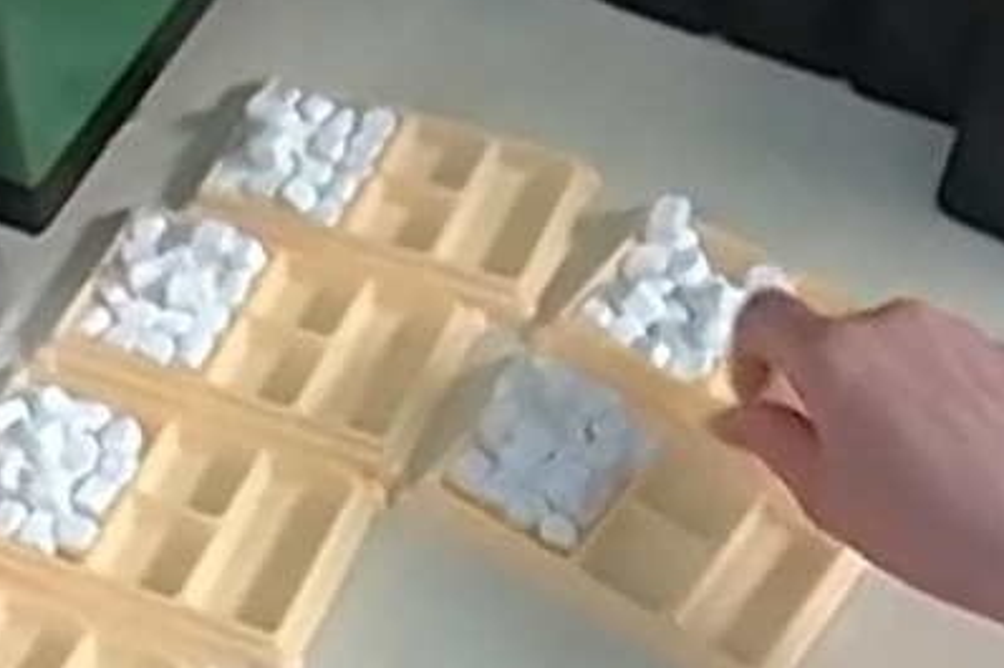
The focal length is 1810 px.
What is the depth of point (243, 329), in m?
0.617
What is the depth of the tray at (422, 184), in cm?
66.0
